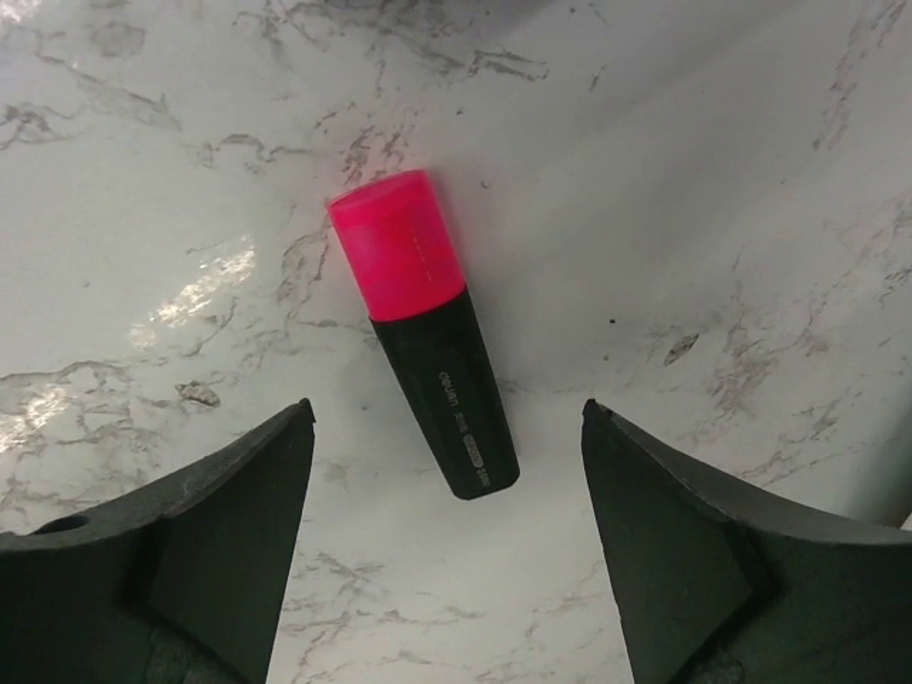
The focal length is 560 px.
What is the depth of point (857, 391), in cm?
19.9
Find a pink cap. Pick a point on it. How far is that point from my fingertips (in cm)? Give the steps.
Where the fingertips would meet: pixel (446, 421), depth ≈ 14.9 cm
Pink cap: pixel (388, 221), depth ≈ 13.4 cm
Forward = object depth − fingertip depth = 13.4 − 14.9 = -1.5 cm
Right of the fingertips ≈ -1.4 cm
Down from the fingertips ≈ -5.0 cm
Distance = √(forward² + right² + down²) = √((-1.5)² + (-1.4)² + (-5.0)²) = 5.4 cm
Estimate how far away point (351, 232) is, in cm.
13.6
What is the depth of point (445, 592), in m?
0.221
